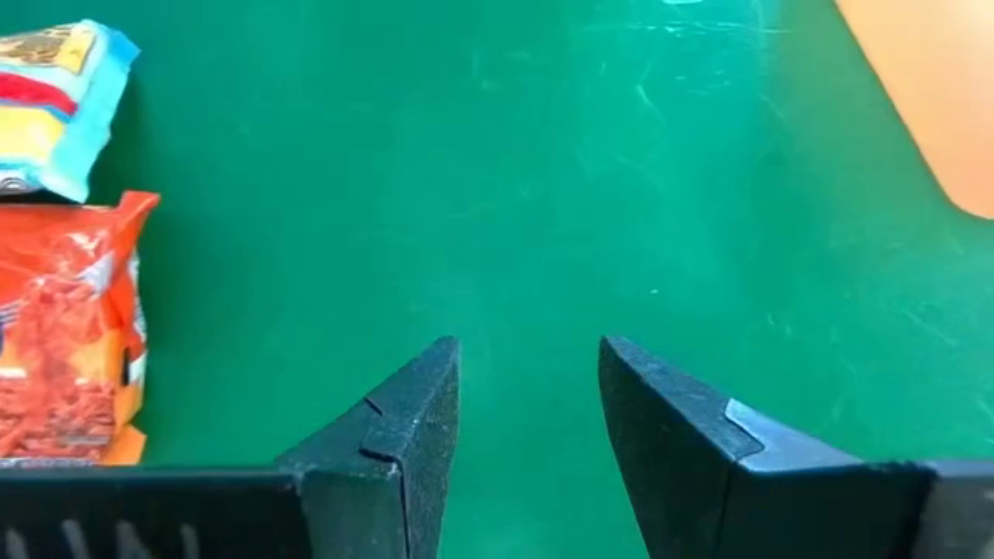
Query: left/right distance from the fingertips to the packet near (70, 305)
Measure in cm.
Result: 17.1 left
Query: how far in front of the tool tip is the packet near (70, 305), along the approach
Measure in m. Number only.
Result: 0.078
